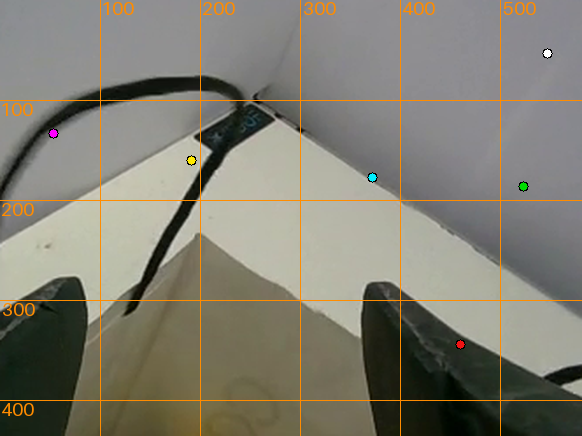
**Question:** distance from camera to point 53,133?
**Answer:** The picture puts point 53,133 at a depth of 18.5 in.

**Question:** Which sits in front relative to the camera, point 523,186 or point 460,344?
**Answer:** Measured from the camera, the closer of point 523,186 and point 460,344 is point 460,344.

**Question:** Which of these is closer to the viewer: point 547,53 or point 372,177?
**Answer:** Between point 547,53 and point 372,177, the one closer to the camera is point 547,53.

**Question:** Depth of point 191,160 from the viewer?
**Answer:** The estimated depth of point 191,160 from the camera is 24.8 in.

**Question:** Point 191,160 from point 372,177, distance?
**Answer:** The distance from point 191,160 to point 372,177 is 8.9 in.

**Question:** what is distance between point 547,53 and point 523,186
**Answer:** A string stretched from point 547,53 to point 523,186 would measure 5.2 in.

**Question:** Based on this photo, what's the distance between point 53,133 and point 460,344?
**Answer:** distance from point 53,133 to point 460,344 is roughly 16.4 in

